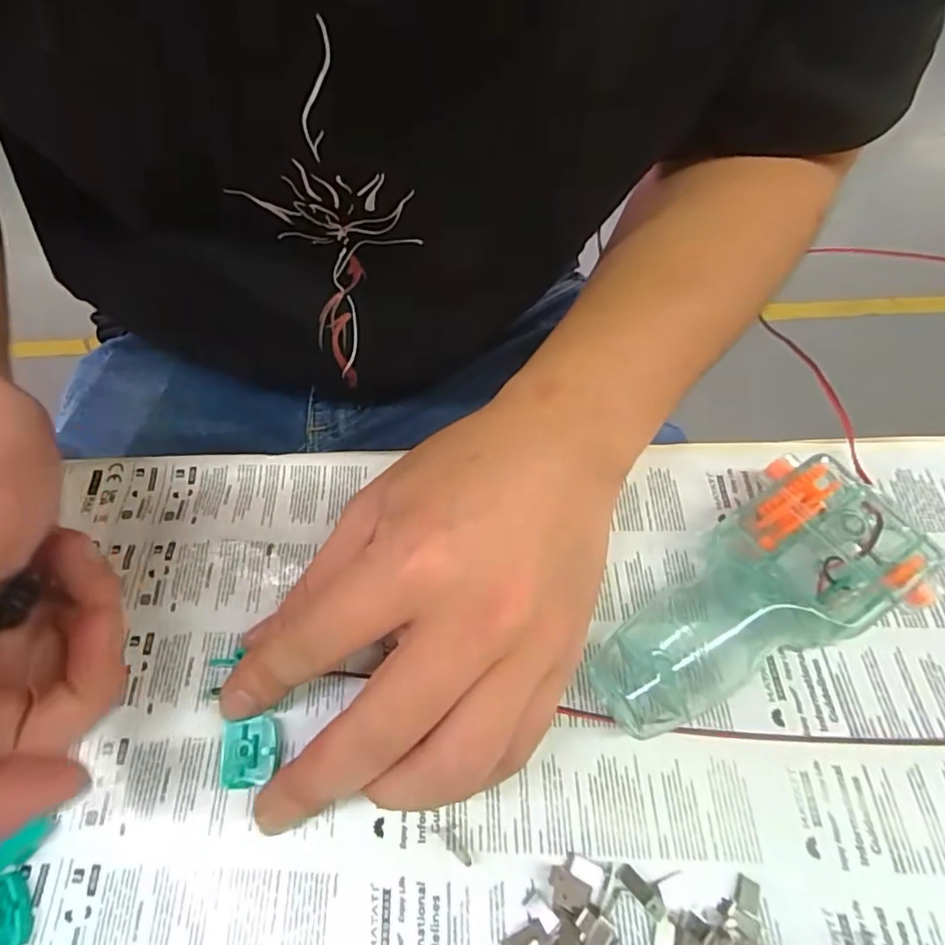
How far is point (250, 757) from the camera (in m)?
0.186
